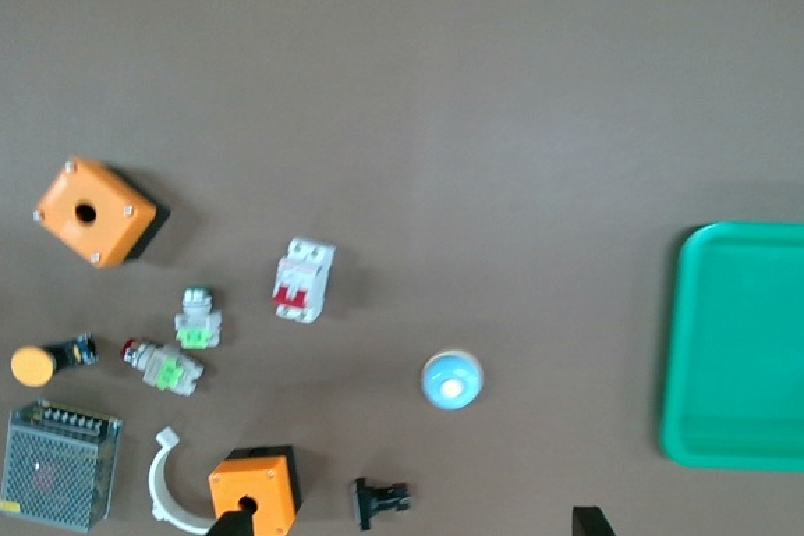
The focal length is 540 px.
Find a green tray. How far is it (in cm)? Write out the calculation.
Position in the image: (778, 382)
Endpoints: (776, 469), (782, 224)
Size in the image = √((782 - 776)² + (469 - 224)²) = 245 px
Actual size ≈ 26.8 cm
Distance from the camera = focal length · actual size / size in the image = 540 · 26.8 / 245 = 59.1 cm
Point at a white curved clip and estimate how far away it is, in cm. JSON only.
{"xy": [165, 508], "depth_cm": 61.3}
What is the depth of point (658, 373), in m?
0.59
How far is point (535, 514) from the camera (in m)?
0.63
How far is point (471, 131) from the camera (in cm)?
54.9
